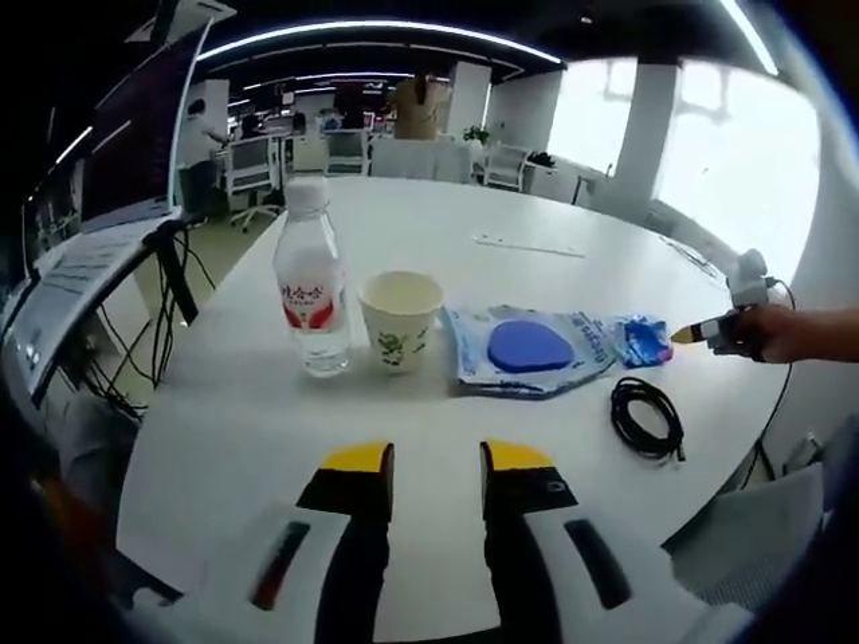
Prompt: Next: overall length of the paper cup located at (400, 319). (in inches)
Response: I'd guess 3.8 in.

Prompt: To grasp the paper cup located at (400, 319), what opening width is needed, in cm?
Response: Around 5.8 cm across.

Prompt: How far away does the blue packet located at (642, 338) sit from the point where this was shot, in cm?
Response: I'd say 35.0 cm.

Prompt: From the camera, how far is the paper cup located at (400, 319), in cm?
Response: I'd say 22.4 cm.

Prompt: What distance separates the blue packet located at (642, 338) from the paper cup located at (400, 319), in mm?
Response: 364 mm or so.

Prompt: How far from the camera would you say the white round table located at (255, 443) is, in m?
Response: I'd estimate 0.186 m.

